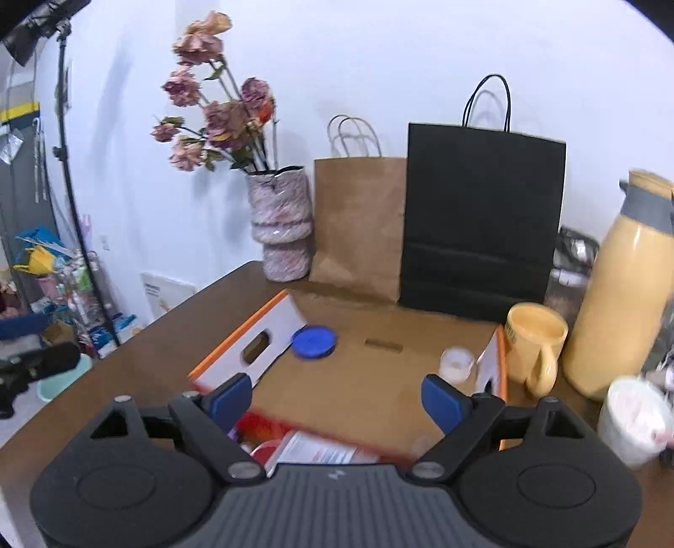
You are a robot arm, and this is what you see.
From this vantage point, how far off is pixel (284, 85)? 55.7 centimeters.
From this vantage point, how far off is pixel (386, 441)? 32.2 centimeters.
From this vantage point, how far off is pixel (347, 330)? 49.0 centimeters.
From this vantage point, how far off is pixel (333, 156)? 59.9 centimeters.
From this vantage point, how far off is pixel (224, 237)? 86.4 centimeters.
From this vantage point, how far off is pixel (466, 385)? 38.2 centimeters.
